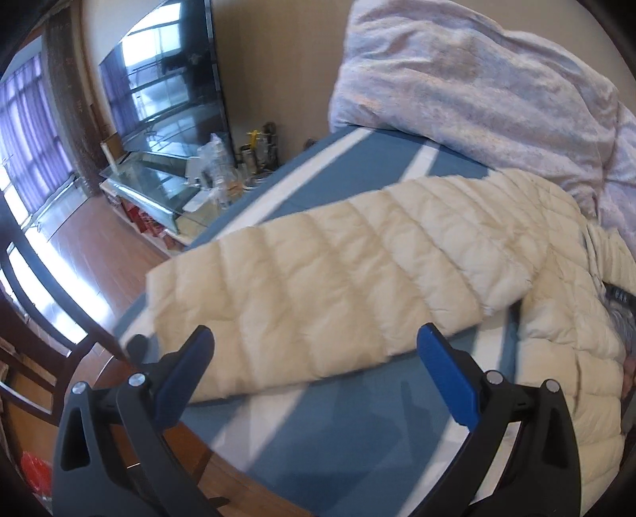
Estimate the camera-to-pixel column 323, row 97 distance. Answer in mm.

611 mm.

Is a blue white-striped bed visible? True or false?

True.

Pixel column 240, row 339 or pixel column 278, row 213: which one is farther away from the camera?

Pixel column 278, row 213.

